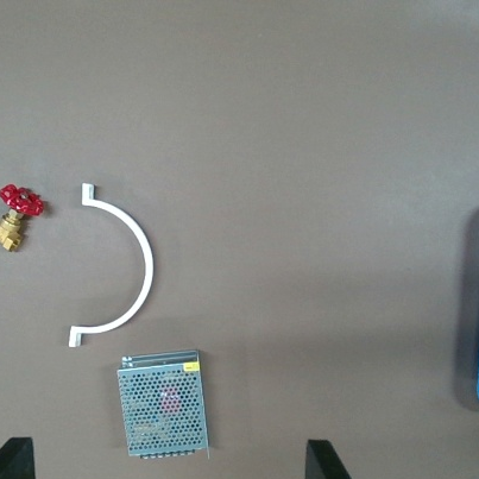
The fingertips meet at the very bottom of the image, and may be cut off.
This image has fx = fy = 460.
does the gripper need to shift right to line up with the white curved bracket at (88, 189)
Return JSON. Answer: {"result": false}
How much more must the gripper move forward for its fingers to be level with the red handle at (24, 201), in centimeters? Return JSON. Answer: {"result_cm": 37.5}
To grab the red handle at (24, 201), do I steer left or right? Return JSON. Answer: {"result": "left"}
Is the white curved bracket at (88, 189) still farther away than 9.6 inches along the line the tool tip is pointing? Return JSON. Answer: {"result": true}
